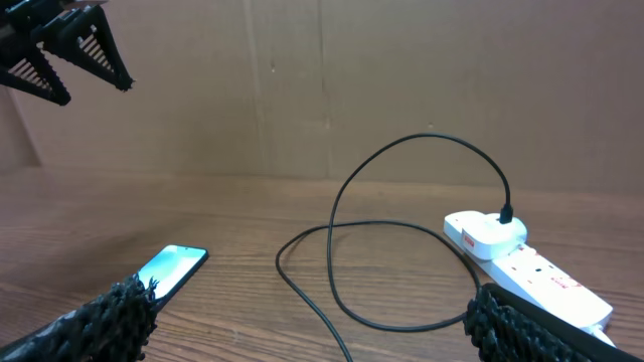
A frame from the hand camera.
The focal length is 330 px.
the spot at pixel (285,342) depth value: 33.3 centimetres
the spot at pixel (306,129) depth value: 65.1 centimetres
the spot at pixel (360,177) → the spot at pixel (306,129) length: 14.6 centimetres
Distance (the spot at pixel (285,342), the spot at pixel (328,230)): 17.7 centimetres
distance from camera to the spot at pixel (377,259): 43.8 centimetres
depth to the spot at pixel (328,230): 47.6 centimetres
